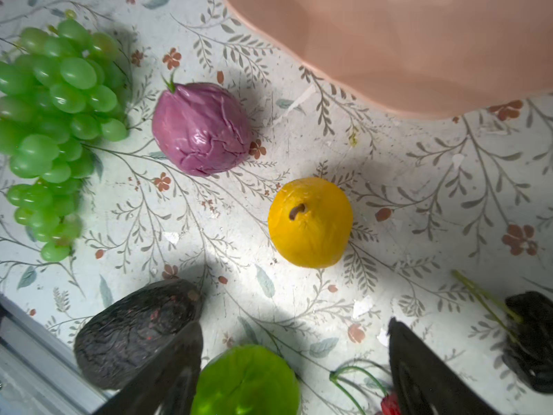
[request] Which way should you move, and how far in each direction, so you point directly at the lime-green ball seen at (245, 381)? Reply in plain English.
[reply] Translate 2.8 cm left and 6.0 cm down.
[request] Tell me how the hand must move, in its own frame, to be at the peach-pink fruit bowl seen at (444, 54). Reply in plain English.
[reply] Should be 8.4 cm right, 9.8 cm up and 8.7 cm forward.
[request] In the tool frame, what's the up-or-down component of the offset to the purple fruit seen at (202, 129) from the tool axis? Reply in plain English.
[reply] You need 6.2 cm up.
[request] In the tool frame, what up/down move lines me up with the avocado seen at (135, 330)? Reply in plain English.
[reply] For the arm to point straight at the avocado seen at (135, 330), its up/down shift in the tool frame is 4.5 cm down.
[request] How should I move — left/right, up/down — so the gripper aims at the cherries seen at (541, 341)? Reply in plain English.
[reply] Needs 12.0 cm right and 2.0 cm down to point at the cherries seen at (541, 341).
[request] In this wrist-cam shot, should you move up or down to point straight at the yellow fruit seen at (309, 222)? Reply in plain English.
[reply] Up, in its own frame.
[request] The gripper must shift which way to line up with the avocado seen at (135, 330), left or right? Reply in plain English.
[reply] Easy: left.
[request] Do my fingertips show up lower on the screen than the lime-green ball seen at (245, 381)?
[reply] No.
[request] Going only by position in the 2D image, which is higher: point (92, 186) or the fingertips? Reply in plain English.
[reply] Point (92, 186) is higher in the 2D image.
